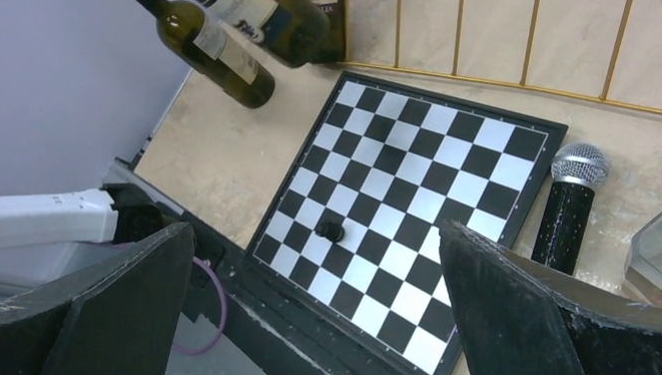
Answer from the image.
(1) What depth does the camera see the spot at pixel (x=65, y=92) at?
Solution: Approx. 75.7 cm
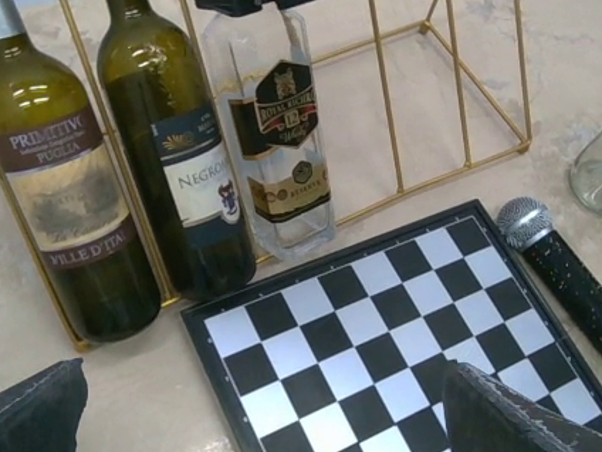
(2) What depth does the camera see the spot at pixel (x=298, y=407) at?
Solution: Approx. 48.0 cm
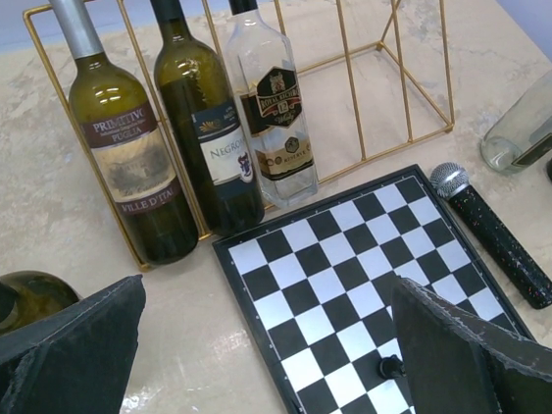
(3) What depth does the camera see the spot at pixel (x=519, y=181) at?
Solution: Approx. 64.4 cm
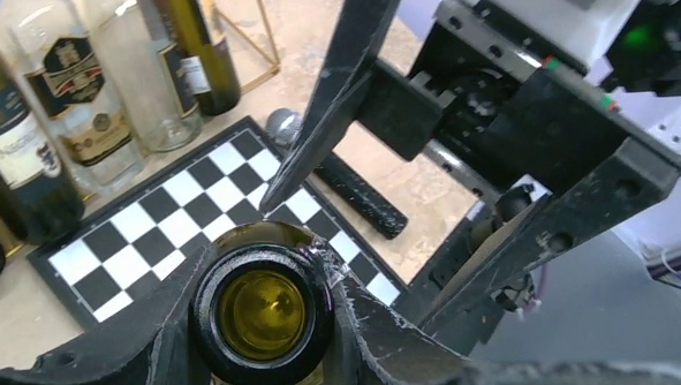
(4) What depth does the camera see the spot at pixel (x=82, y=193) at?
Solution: Approx. 51.1 cm
